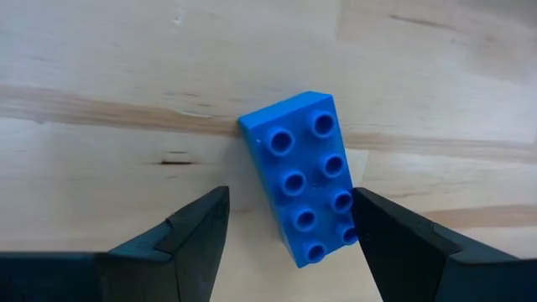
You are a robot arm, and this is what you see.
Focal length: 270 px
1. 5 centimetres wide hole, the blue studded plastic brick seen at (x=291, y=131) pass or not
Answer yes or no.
Yes.
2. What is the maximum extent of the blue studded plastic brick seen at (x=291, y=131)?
7 centimetres.
